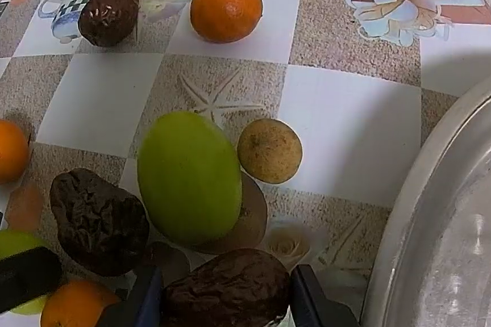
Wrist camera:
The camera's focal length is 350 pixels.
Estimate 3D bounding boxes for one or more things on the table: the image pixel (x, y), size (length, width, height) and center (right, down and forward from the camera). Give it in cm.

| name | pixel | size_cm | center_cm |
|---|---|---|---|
| green fruit | [189, 176] | [4.5, 3.5, 3.6] | [-1.8, 0.8, 13.2] |
| small brown round fruit | [269, 150] | [2.4, 2.2, 2.1] | [1.0, -0.3, 13.9] |

